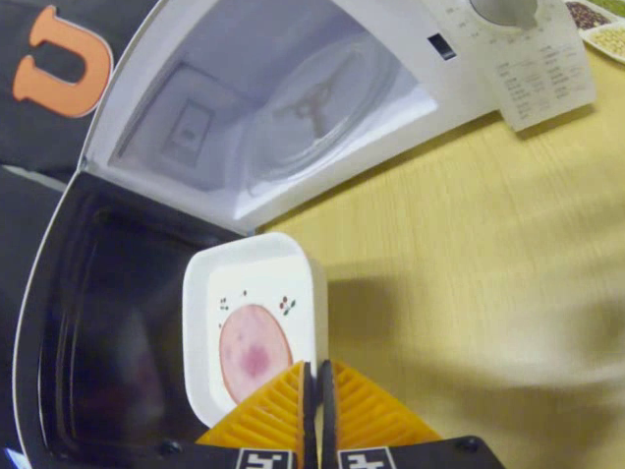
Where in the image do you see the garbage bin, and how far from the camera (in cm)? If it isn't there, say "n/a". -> n/a
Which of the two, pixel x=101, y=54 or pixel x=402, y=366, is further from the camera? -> pixel x=101, y=54
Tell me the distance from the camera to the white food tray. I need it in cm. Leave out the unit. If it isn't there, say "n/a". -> 19.5
